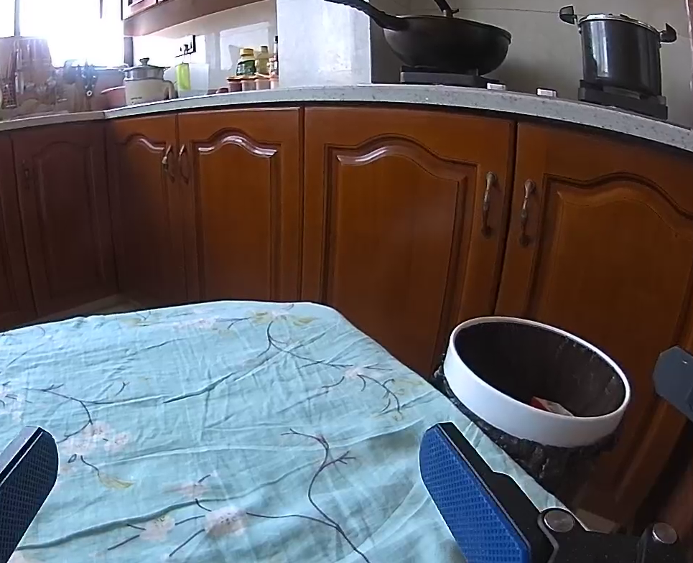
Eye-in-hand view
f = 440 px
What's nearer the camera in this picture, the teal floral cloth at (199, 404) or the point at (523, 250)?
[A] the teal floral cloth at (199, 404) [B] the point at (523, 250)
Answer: A
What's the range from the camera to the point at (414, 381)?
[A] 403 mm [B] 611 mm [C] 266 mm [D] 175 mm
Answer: A
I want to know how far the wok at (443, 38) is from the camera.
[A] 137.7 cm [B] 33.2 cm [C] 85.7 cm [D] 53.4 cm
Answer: C
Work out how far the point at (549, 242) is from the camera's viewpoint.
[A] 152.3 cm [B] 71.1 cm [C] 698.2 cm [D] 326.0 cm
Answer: B
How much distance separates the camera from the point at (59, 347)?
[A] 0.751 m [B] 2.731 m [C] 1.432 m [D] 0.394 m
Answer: D
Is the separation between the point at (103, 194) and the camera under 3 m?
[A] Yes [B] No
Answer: A
